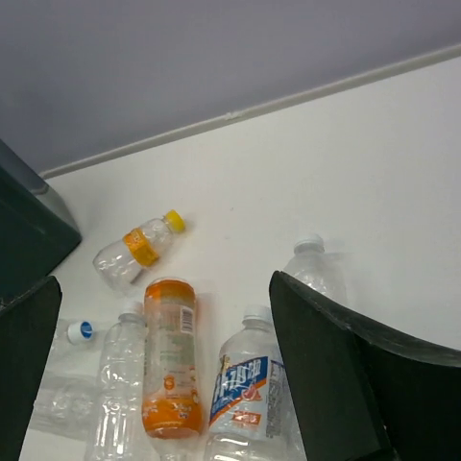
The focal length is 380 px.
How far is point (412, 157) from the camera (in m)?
0.45
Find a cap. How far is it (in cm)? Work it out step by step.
Pixel: (177, 223)
Opposite edges: (168, 212), (183, 230)
Apparent span = sqrt((183 - 168)^2 + (230 - 212)^2) = 23 px
True span: about 3.6 cm
Distance from the camera = focal length * true span / apparent span = 380 * 3.6 / 23 = 59.5 cm
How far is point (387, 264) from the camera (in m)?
0.40
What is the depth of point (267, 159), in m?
0.58
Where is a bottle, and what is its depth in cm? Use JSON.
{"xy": [172, 417], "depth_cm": 36.9}
